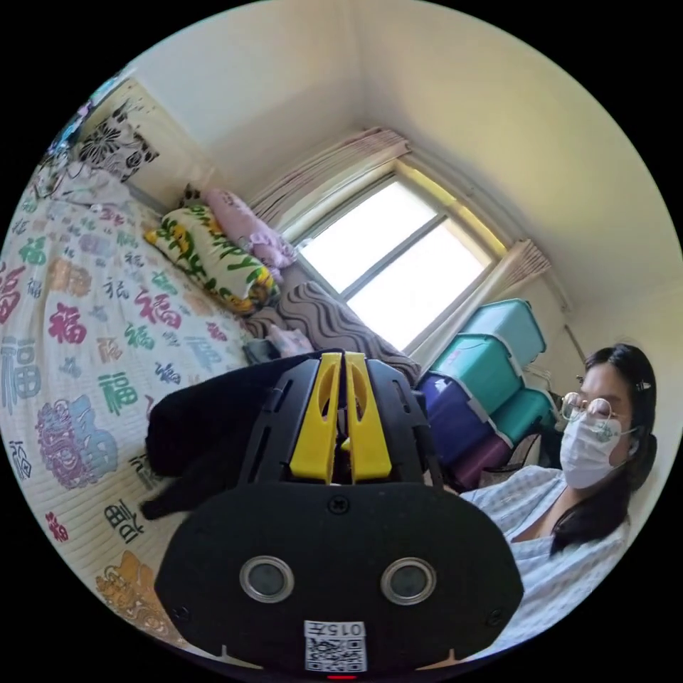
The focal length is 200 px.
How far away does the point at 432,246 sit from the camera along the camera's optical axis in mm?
1564

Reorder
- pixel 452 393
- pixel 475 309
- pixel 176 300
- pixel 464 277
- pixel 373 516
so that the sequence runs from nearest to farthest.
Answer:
pixel 373 516, pixel 176 300, pixel 452 393, pixel 475 309, pixel 464 277

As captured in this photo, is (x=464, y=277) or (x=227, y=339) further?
(x=464, y=277)

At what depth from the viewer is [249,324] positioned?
1111 millimetres

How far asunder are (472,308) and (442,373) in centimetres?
57.2

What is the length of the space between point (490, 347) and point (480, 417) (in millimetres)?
323

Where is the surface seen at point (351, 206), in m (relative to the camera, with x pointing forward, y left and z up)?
(1.626, -0.049, 1.358)

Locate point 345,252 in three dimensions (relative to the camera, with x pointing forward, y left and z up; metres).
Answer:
(1.630, 0.005, 0.840)

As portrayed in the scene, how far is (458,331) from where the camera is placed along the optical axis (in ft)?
3.828

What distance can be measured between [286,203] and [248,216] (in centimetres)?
59.7

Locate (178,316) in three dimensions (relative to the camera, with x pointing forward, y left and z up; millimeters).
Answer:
(579, 620, 122)

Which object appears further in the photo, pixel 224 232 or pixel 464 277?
pixel 464 277

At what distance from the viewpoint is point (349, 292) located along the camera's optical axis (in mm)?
1599

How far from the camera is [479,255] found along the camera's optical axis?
4.999 ft

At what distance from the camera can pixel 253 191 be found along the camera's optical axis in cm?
136.1

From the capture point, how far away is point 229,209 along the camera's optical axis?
3.044ft

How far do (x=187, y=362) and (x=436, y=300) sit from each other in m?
1.701

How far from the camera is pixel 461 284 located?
154.1 centimetres

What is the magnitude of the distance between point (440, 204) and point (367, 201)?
723 millimetres

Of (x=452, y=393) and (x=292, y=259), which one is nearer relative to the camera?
(x=452, y=393)

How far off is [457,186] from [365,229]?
1024 mm

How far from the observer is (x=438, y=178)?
134.2 centimetres

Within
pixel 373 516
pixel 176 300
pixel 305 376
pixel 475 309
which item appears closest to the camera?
pixel 373 516
